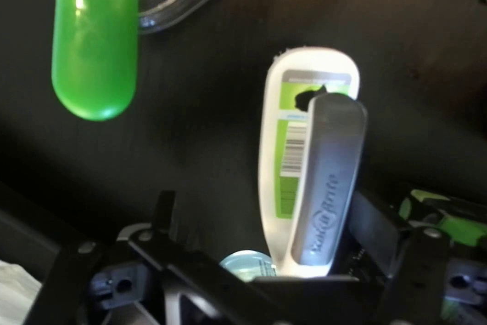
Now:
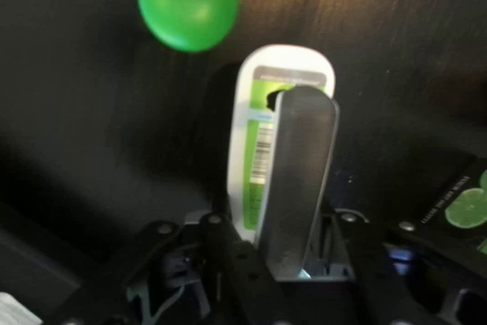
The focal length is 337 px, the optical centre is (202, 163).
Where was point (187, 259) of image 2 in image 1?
on the gripper
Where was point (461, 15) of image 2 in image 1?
[438, 27]
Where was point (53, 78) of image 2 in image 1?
[43, 100]
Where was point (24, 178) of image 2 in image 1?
[28, 181]
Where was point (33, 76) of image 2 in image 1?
[27, 99]
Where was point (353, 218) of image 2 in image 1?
on the gripper
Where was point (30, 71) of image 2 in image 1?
[24, 95]
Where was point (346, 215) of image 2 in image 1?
on the gripper
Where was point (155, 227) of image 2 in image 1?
on the gripper
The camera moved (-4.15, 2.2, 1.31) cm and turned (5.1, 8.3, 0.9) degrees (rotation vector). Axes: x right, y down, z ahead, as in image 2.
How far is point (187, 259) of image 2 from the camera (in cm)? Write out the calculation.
In image 1: it moves with the camera, so can't triangulate
Depth ≈ 11.8 cm
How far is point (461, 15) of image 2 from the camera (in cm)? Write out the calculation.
In image 1: (438, 27)
Lens distortion: small
Without the rotation = (438, 27) rotated by (-5.1, -8.3, -0.9) degrees = (364, 67)
Parallax in x = 364 - 461 = -97 px
Pixels from centre = 364 - 202 = 162 px
Depth = (focal length · move right - pixels from centre · move ahead) / parallax = (337 · (-4.15) - 162 · 1.31) / (-97) = (-1398.55 - 212.22) / (-97) = -1610.77 / (-97) = 16.6 cm
